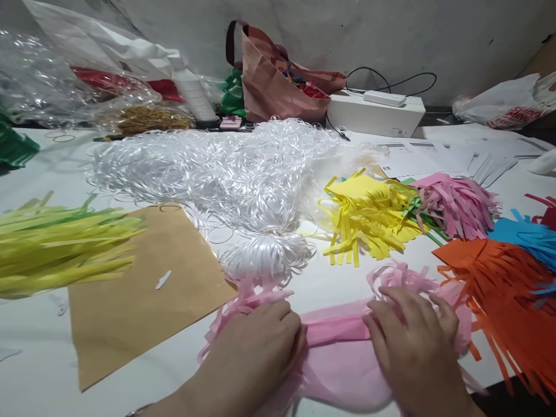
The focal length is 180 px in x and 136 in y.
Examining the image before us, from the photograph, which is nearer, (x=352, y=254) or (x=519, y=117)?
(x=352, y=254)

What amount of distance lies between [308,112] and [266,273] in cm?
65.8

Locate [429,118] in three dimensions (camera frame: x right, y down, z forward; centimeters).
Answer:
(73.3, -59.5, 73.1)

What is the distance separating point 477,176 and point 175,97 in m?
0.97

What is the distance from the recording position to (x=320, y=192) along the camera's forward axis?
15.40 inches

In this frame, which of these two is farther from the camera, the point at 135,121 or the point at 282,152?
the point at 135,121

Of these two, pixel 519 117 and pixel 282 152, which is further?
pixel 519 117

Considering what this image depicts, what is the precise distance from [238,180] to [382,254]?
13.08 inches

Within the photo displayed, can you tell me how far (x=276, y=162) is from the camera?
418 mm

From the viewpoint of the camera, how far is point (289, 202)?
0.36 meters

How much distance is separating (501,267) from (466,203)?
162 millimetres

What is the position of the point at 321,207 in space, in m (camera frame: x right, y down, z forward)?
(0.082, -0.002, 0.345)

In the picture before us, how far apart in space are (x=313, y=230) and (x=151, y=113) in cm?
69.9

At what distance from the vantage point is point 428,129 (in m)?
0.65

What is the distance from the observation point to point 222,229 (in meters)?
0.39

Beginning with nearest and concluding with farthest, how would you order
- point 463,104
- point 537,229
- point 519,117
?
point 537,229 → point 519,117 → point 463,104

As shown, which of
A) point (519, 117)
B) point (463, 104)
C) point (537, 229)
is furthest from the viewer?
point (463, 104)

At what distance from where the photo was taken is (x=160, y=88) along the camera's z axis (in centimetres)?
68.0

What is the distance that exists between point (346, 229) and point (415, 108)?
649mm

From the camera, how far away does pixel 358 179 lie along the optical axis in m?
0.39

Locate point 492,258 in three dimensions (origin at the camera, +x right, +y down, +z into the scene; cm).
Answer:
(35.9, 11.5, 22.4)

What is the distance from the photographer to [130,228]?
41.6 cm

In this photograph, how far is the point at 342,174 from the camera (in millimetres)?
443
